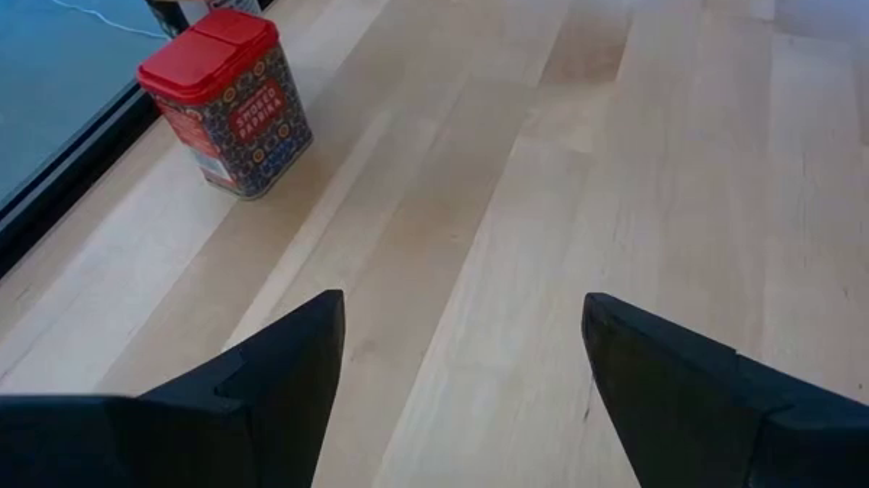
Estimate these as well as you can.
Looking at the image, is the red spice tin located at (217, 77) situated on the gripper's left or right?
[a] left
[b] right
[a]
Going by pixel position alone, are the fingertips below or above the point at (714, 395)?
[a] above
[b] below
[a]
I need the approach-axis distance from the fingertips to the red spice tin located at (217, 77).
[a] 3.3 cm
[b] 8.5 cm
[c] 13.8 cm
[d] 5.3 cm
[c]
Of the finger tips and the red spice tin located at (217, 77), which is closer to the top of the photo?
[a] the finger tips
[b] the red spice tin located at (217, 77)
[b]
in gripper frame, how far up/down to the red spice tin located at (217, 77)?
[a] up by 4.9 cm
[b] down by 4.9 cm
[a]
